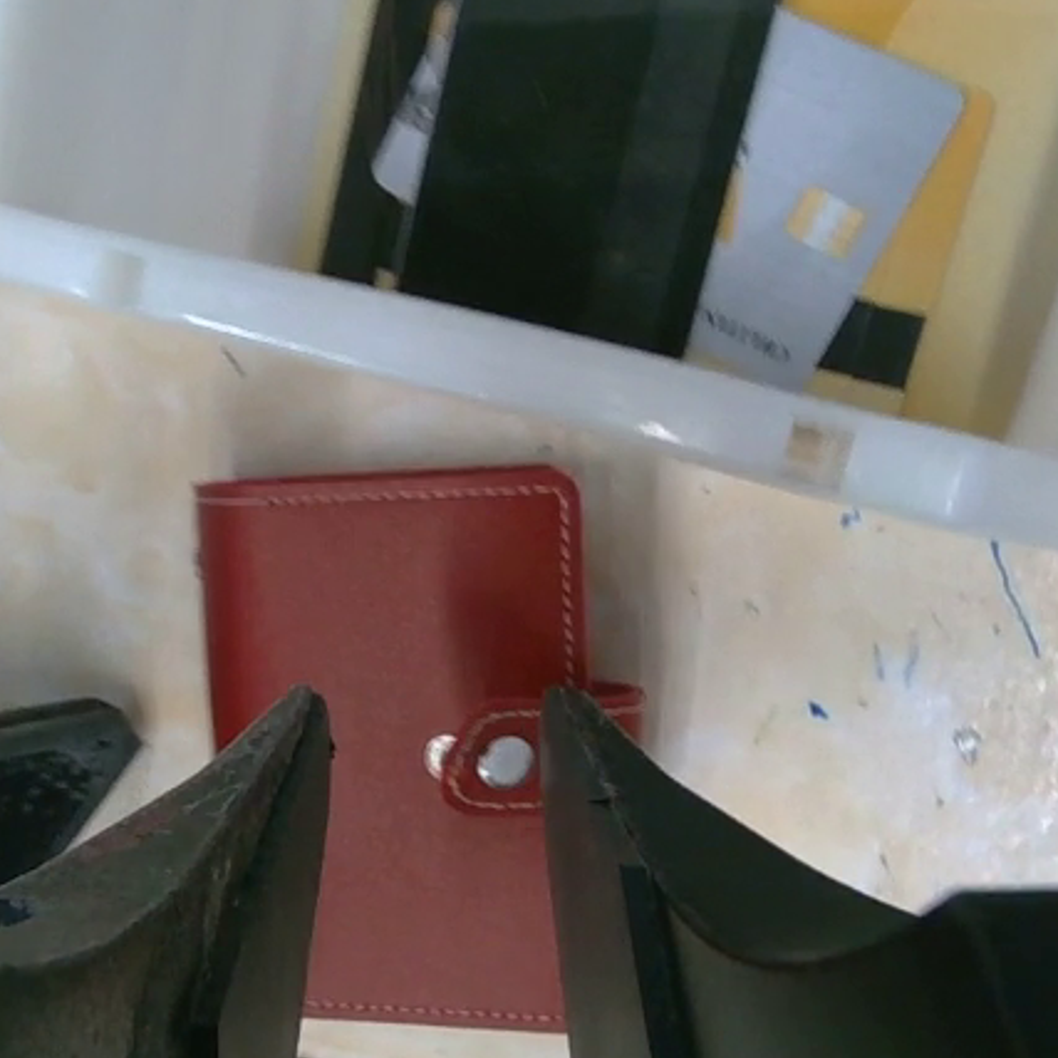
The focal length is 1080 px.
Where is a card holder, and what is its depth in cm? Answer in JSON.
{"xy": [390, 581], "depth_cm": 19.6}
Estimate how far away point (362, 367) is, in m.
0.131
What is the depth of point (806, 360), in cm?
18.0
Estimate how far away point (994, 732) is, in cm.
18.8
